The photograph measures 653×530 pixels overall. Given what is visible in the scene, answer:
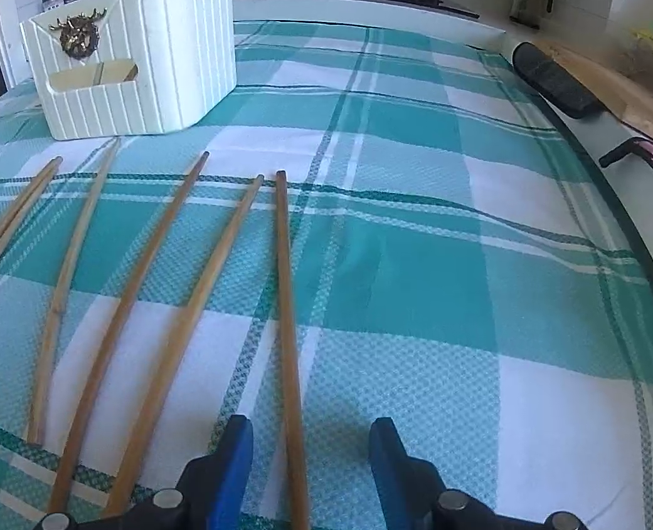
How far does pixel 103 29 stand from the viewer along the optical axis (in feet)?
0.662

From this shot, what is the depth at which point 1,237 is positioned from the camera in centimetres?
18.0

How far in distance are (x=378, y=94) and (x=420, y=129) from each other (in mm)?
76

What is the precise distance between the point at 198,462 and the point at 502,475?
10.1 cm

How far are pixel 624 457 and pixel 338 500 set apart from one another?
0.122 m

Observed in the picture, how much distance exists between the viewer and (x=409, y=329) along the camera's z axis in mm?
152

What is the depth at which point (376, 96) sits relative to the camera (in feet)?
1.091

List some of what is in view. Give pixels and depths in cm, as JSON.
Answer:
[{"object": "green cloth", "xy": [441, 279], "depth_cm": 17.3}]

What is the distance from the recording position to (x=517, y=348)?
5.80 inches

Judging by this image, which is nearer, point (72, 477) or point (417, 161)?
point (72, 477)

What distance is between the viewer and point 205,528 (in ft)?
0.200

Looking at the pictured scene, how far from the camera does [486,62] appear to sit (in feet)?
1.639

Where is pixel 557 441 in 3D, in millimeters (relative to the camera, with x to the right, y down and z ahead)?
(91, 64, 117)

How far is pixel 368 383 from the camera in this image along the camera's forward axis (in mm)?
134

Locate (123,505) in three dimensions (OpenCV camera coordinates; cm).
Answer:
(-6.6, 7.6, 9.4)

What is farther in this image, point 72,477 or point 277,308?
point 277,308

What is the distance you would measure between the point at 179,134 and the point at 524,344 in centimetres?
26.6

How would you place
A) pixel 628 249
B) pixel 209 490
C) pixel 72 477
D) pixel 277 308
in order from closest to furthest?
pixel 209 490 → pixel 72 477 → pixel 277 308 → pixel 628 249
